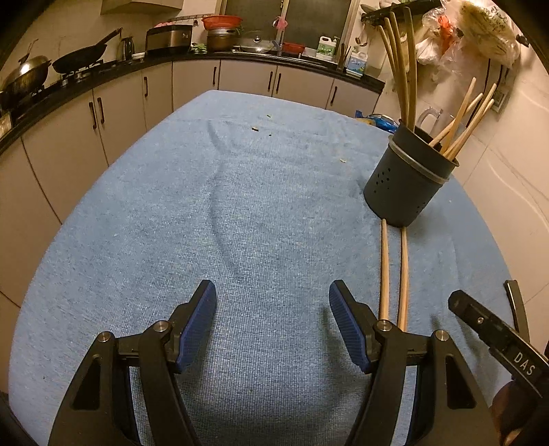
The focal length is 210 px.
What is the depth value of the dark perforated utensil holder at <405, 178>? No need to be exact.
Roughly 17cm from the viewpoint.
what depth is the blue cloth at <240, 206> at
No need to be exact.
19cm from the camera.
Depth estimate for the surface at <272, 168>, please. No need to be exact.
About 23cm from the camera.
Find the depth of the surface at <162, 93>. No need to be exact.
About 103cm from the camera.
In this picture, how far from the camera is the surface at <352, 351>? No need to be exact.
Around 7cm.
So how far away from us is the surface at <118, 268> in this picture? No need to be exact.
Roughly 12cm from the viewpoint.
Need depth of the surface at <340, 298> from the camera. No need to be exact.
It's about 10cm away.
